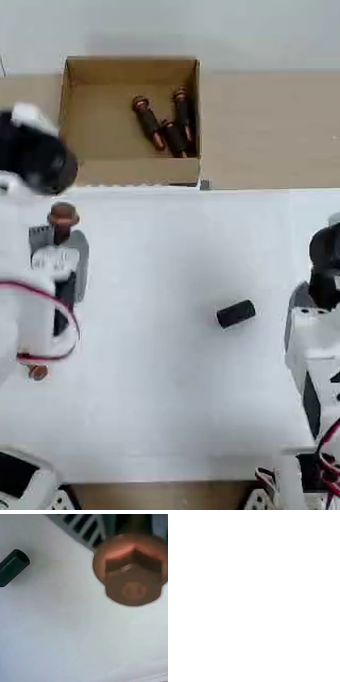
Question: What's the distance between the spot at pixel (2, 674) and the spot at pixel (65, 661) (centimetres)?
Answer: 10.1 cm.

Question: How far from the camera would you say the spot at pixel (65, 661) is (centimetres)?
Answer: 29.2 cm.

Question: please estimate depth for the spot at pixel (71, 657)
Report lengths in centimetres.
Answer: 29.3 cm.

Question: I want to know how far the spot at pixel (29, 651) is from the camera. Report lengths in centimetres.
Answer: 29.3 cm.

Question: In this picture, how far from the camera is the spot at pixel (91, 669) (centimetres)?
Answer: 29.3 cm.

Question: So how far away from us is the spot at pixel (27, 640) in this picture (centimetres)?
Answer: 29.6 cm.

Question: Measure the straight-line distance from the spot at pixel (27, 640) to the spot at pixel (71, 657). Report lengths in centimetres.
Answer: 7.9 cm.

